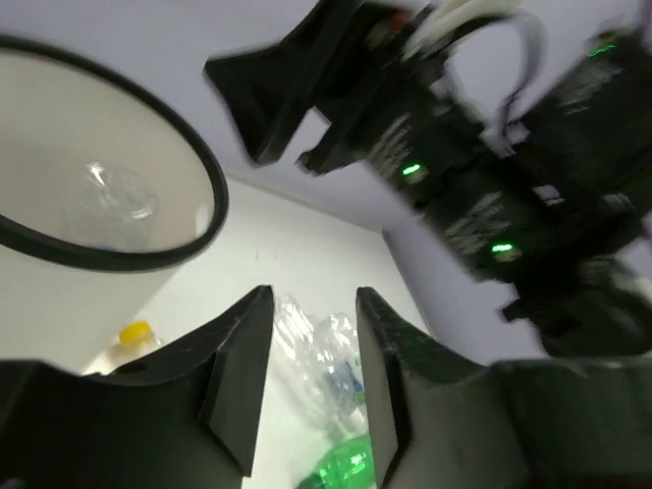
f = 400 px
* **left or right from the gripper to the green plastic bottle:** Right
* **the green plastic bottle along-axis offset from the gripper tips:** 1.7 cm
